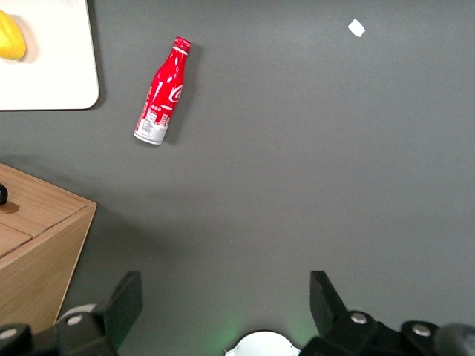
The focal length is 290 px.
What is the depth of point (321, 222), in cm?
59.7
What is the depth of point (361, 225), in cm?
59.9
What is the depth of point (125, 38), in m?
0.51
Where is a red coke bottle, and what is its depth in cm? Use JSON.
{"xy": [167, 83], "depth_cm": 48.2}
